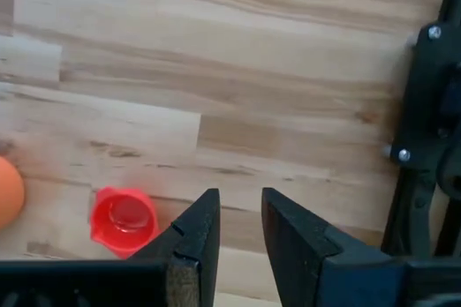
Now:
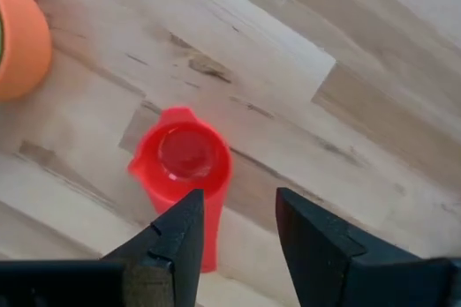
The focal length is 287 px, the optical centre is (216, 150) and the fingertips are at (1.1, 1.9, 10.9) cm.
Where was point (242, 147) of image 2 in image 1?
[168, 194]
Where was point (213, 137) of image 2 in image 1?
[135, 198]
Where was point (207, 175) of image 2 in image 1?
[147, 225]
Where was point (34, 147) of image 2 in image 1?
[35, 245]
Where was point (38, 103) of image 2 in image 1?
[28, 215]
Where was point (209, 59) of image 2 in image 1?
[120, 147]
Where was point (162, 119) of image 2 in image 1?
[98, 198]
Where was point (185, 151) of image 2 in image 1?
[127, 212]
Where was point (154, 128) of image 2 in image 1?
[96, 205]
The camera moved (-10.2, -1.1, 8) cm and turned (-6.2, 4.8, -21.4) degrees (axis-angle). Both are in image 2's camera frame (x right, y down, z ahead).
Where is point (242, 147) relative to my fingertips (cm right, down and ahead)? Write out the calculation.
Match in image 1: (168, 194)
Lens distortion: small
Without the rotation = (168, 194) rotated by (6.2, -4.8, 21.4) degrees = (137, 139)
Parallax in x = 137 - 242 = -105 px
Pixels from centre = 137 - 216 = -79 px
Depth = (focal length × move right - pixels from centre × move ahead) / parallax = (287 × (-10.2) - (-79) × 8) / (-105) = (-2927.4 - (-632)) / (-105) = -2295.4 / (-105) = 21.9 cm
Right of the camera = (x - centre x) × depth / focal length = (242 - 216) × 21.9 / 287 = 2.0 cm
Down from the camera = (y - centre y) × depth / focal length = (147 - 150) × 21.9 / 287 = -0.2 cm
Offset = (right, down, depth) - fingertips = (2.0, -0.2, 21.9) - (1.1, 1.9, 10.9) = (0.9, -2.1, 11.0) cm
Between the fingers? no
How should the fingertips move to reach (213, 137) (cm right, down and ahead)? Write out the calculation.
Match in image 1: (135, 198)
Lens distortion: small
Without the rotation = (135, 198) rotated by (6.2, -4.8, 21.4) degrees = (103, 130)
Parallax in x = 103 - 213 = -110 px
Pixels from centre = 103 - 216 = -113 px
Depth = (focal length × move right - pixels from centre × move ahead) / parallax = (287 × (-10.2) - (-113) × 8) / (-110) = (-2927.4 - (-904)) / (-110) = -2023.4 / (-110) = 18.4 cm
Right of the camera = (x - centre x) × depth / focal length = (213 - 216) × 18.4 / 287 = -0.2 cm
Down from the camera = (y - centre y) × depth / focal length = (137 - 150) × 18.4 / 287 = -0.8 cm
Offset = (right, down, depth) - fingertips = (-0.2, -0.8, 18.4) - (1.1, 1.9, 10.9) = (-1.3, -2.7, 7.5) cm
Between the fingers? no
